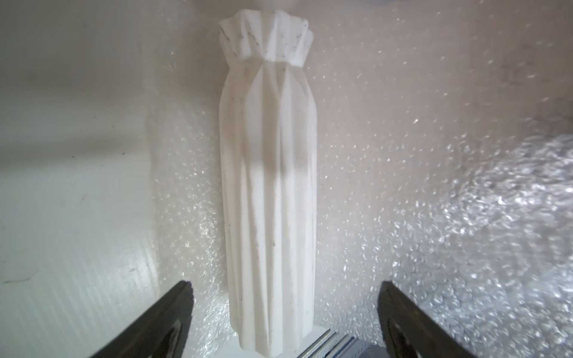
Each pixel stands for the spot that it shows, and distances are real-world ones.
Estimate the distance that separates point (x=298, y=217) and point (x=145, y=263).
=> 13.4 cm
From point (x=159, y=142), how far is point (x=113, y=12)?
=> 8.1 cm
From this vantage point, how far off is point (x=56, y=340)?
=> 14.4 cm
